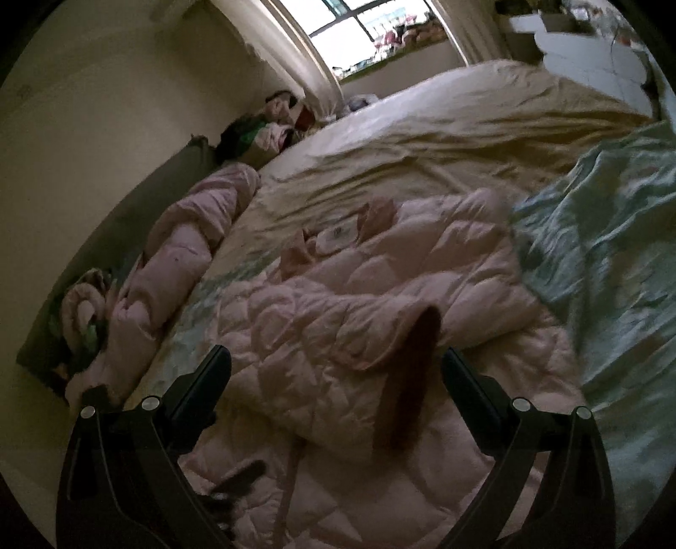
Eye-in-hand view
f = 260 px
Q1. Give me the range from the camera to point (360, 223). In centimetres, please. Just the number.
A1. 44

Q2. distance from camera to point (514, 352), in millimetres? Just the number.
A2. 168

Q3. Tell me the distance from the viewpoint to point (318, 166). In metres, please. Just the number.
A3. 0.94

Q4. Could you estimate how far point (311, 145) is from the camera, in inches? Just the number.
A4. 53

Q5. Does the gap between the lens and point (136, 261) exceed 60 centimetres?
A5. yes

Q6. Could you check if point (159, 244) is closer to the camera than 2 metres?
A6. yes

